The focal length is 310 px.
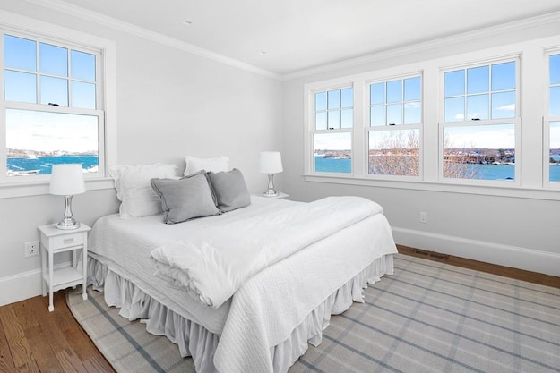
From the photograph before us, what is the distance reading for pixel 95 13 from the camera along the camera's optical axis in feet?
9.66

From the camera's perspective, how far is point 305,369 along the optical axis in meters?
1.81

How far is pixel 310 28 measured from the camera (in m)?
3.34

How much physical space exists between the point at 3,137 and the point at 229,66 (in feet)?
8.83

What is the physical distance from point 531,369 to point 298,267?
4.73 ft

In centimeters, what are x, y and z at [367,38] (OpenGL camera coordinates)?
(102, 172, -362)

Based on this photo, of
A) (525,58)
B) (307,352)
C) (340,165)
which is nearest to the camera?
(307,352)

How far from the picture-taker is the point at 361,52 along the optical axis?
13.4 feet

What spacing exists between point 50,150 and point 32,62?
2.53 ft

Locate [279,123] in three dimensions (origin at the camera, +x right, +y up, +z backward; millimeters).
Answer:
(-15, 1050, -5243)

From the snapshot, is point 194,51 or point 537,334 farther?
point 194,51

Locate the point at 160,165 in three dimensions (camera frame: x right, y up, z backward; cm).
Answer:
(-127, 23, -334)

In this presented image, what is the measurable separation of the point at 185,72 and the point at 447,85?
3.15 m

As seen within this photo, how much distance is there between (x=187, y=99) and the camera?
3.83 metres

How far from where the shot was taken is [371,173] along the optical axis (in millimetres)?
4435

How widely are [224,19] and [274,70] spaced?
1.88 meters

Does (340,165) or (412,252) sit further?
(340,165)

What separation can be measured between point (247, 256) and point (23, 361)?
154 centimetres

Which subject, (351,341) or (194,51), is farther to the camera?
(194,51)

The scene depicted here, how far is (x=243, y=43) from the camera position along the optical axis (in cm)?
374

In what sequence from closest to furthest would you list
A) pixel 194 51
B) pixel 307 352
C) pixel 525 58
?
pixel 307 352
pixel 525 58
pixel 194 51

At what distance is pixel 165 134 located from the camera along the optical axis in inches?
142

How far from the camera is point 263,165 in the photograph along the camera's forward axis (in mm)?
4347
